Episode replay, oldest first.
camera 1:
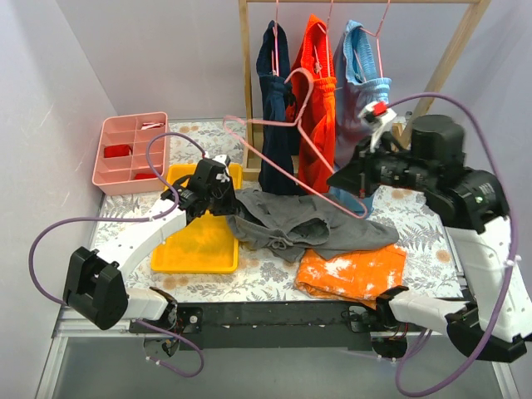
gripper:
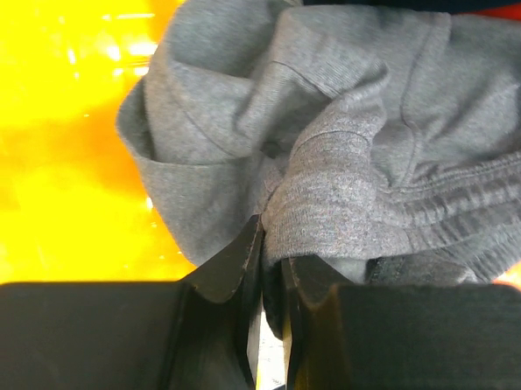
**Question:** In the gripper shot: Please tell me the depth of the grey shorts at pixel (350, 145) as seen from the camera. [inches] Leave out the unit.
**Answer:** 5.4

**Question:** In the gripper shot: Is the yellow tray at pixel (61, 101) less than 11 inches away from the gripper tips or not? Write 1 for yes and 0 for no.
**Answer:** 1

